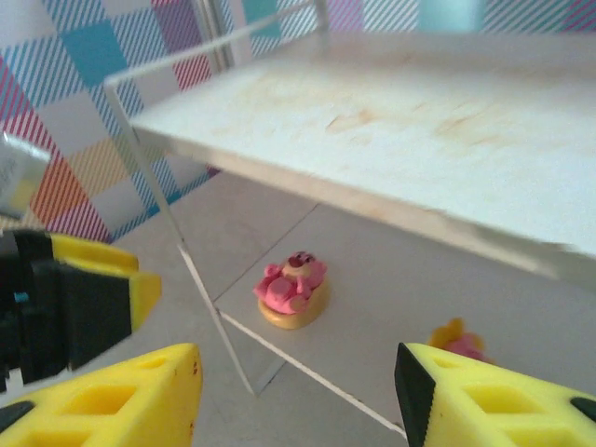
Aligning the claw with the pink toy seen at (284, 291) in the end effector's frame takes 0.9 centimeters left and 9.8 centimeters down.
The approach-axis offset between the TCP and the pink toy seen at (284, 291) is 16.2 centimeters.
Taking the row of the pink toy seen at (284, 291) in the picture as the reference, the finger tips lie below it.
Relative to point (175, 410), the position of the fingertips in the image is higher.
